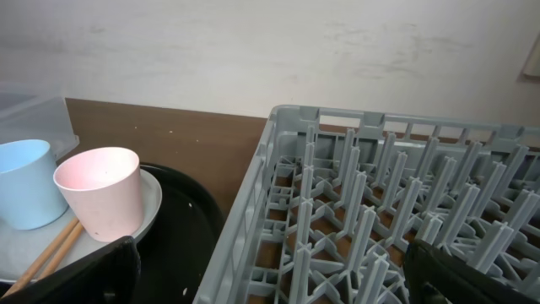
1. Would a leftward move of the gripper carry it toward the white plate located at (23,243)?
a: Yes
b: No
a: Yes
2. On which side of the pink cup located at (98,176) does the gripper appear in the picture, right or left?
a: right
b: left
a: right
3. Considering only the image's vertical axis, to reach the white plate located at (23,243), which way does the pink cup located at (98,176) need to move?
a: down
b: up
a: down
